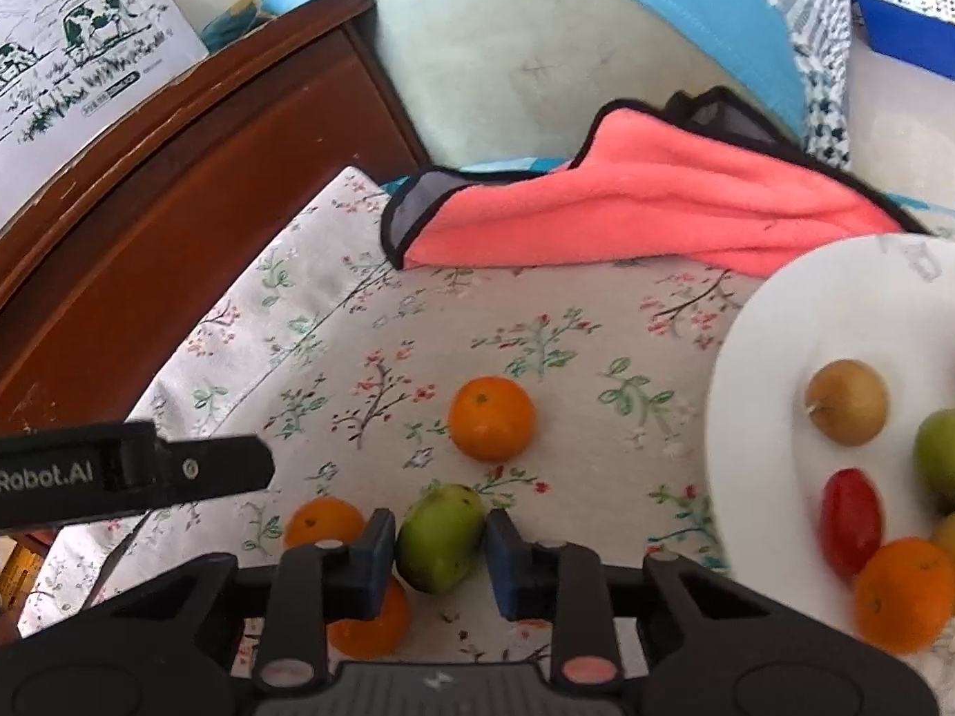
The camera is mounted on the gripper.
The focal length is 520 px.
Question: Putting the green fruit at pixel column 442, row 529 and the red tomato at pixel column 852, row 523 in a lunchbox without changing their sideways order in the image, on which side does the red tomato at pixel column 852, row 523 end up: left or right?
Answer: right

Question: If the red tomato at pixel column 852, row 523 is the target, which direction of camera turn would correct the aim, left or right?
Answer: right

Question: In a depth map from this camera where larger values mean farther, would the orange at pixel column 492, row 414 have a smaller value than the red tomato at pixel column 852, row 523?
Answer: no

